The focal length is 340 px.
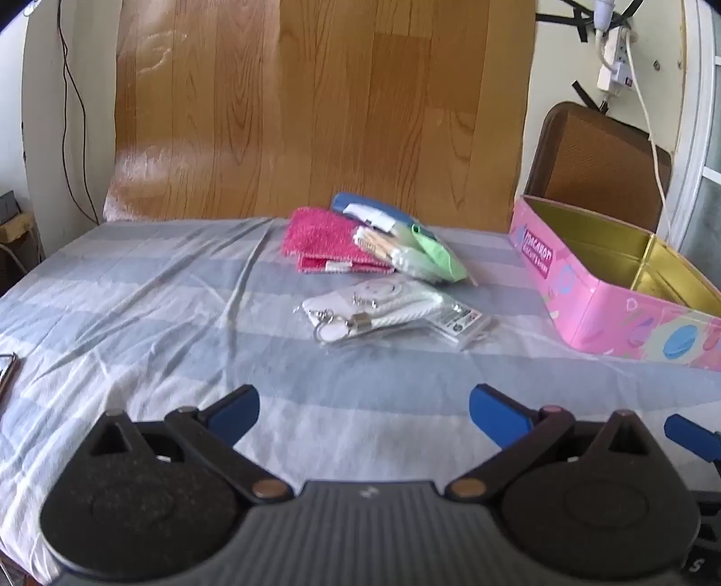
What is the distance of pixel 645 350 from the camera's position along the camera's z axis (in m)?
0.251

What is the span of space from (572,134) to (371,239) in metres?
0.436

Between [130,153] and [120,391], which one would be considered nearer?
[120,391]

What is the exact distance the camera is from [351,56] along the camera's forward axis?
0.405 metres

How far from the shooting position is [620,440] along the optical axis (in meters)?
0.074

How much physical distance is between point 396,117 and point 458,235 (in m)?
0.214

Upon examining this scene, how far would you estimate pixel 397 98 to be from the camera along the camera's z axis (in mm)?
448

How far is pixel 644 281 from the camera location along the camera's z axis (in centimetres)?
45.4

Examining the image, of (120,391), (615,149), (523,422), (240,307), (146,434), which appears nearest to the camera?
(146,434)

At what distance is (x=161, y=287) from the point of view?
0.296m

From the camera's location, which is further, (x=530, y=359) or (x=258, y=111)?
(x=258, y=111)

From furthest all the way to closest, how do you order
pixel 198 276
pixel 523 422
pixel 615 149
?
1. pixel 615 149
2. pixel 198 276
3. pixel 523 422

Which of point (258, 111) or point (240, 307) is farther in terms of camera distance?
point (258, 111)

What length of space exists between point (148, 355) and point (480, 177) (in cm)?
53.7

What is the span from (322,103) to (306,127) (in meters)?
0.049

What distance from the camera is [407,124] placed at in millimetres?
474

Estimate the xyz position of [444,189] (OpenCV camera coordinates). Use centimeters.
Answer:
(12.7, -20.3, 53.3)

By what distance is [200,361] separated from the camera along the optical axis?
0.219 meters

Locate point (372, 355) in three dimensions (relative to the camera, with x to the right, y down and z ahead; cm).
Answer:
(0.2, 3.4, 24.4)

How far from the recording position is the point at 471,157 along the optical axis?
19.77 inches

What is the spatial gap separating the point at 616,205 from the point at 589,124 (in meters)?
0.176

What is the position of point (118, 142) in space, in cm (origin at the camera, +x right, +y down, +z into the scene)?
(-49.1, -32.6, 45.6)

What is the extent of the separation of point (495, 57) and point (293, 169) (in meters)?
0.386
